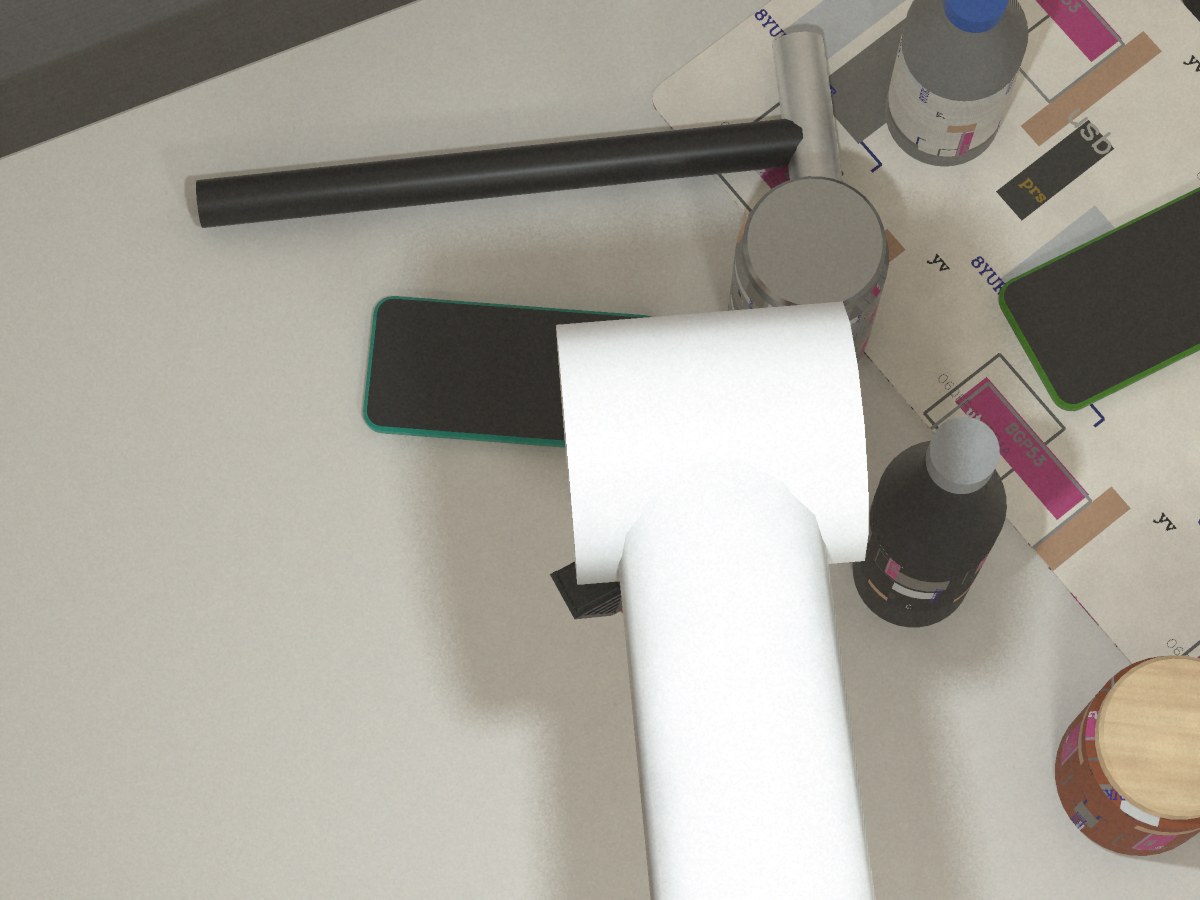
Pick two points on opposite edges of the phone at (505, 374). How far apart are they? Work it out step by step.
Real size ≈ 7.3 cm
Edge pixels: (500, 442), (511, 305)
Size in pixels = √((511 - 500)² + (442 - 305)²) = 137 px
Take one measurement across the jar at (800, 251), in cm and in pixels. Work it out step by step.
Real size ≈ 7.4 cm
Edge pixels: (741, 228), (883, 285)
Size in pixels = √((883 - 741)² + (285 - 228)²) = 153 px
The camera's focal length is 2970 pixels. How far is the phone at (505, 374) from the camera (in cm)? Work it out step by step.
Distance = focal length · real size / size in pixels = 2970 · 7.3 / 137 = 158.3 cm
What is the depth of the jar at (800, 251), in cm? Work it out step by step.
Distance = focal length · real size / size in pixels = 2970 · 7.4 / 153 = 143.6 cm
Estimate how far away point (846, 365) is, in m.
1.051
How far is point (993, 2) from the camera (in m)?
1.405
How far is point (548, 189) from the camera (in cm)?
152.9
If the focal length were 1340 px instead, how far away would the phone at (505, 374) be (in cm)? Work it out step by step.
Distance = focal length · real size / size in pixels = 1340 · 7.3 / 137 = 71.4 cm
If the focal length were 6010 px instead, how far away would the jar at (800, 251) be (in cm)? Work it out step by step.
Distance = focal length · real size / size in pixels = 6010 · 7.4 / 153 = 290.7 cm
